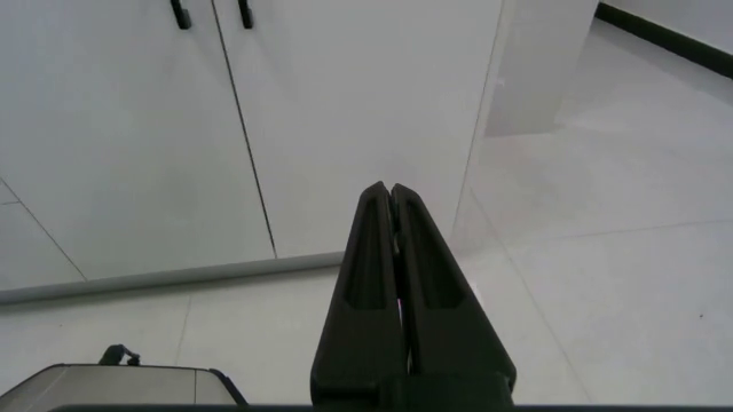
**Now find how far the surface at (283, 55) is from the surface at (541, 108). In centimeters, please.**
Close to 113.4 centimeters.

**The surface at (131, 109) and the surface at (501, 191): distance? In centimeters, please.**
Somewhere around 92.4 centimeters.

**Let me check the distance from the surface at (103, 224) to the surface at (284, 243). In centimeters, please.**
Around 32.7 centimeters, point to point.

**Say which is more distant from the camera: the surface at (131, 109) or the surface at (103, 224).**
I think the surface at (103, 224).

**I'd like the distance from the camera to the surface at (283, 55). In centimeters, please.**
It's 52.2 centimeters away.

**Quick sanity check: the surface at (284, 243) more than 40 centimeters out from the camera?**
yes

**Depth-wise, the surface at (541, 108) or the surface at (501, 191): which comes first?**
The surface at (501, 191), it seems.

